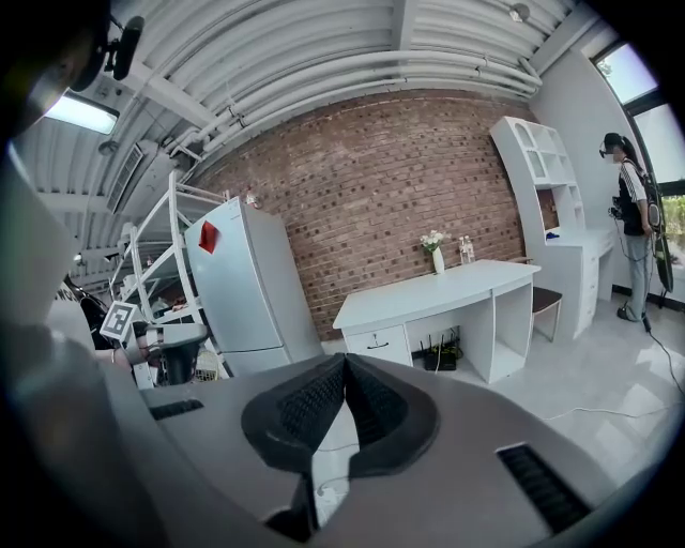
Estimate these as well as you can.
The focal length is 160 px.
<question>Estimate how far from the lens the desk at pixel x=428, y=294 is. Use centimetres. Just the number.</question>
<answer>83.5</answer>
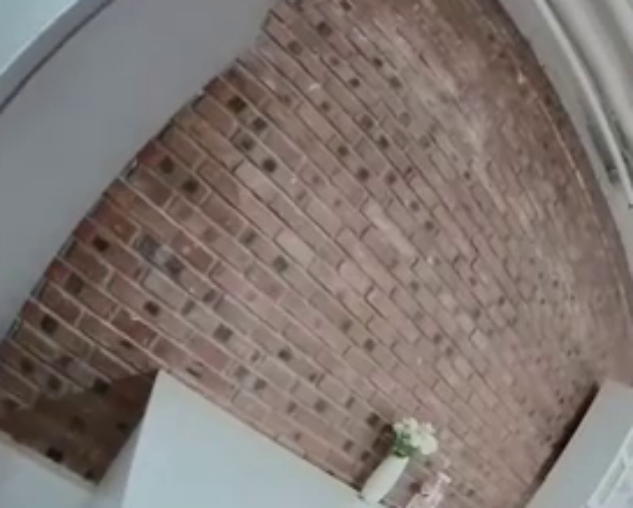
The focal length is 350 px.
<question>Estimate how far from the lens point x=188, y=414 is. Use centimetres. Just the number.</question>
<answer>66.5</answer>
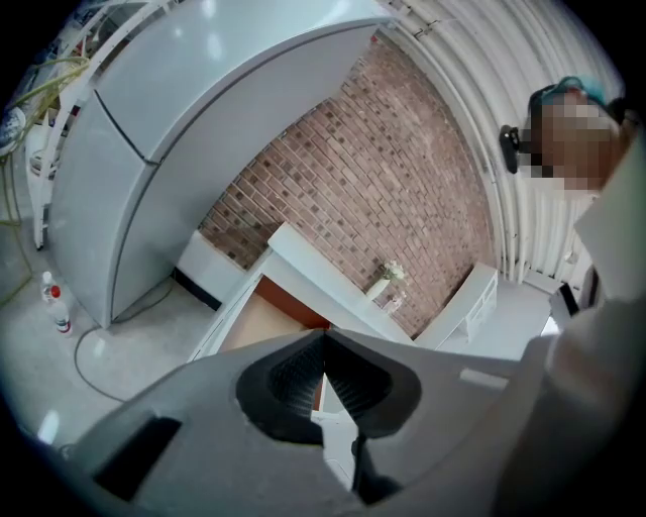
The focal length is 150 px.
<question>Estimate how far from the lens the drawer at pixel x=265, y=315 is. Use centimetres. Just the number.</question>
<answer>45.2</answer>
